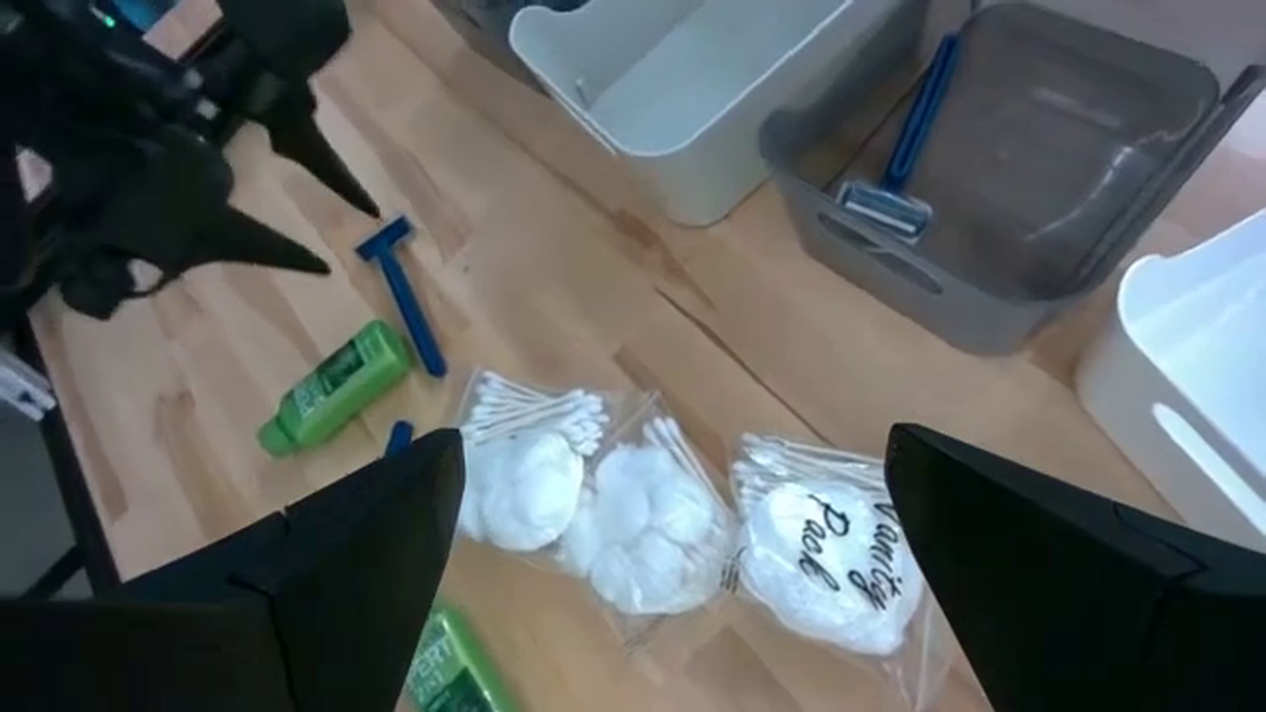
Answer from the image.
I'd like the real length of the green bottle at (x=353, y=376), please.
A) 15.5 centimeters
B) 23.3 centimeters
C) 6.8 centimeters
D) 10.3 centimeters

D

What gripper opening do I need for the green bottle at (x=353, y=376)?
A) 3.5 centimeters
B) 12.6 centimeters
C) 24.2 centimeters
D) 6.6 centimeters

A

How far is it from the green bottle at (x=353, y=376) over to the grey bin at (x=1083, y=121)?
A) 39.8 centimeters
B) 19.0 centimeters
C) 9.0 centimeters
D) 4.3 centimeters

A

